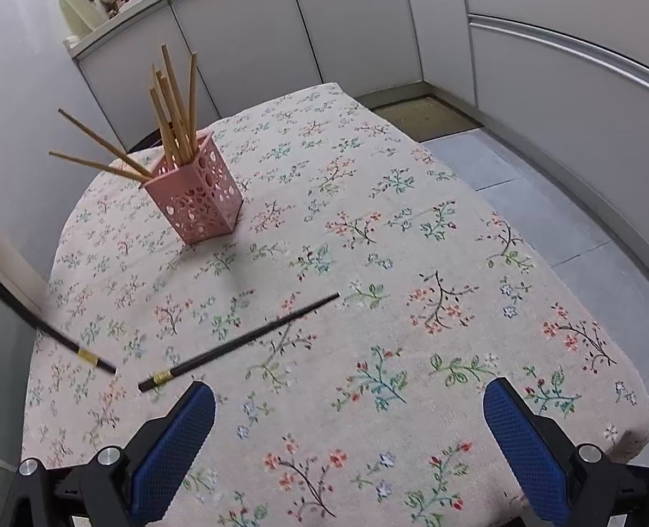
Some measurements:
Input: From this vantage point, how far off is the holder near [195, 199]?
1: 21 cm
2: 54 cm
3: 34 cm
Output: 3
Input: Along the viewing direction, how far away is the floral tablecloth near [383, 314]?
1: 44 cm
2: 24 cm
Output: 2
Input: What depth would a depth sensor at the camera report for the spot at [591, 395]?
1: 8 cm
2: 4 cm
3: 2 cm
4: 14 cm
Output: 4
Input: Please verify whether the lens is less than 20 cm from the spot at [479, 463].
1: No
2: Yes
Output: 2
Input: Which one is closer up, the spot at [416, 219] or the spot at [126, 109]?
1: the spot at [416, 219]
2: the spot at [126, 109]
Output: 1
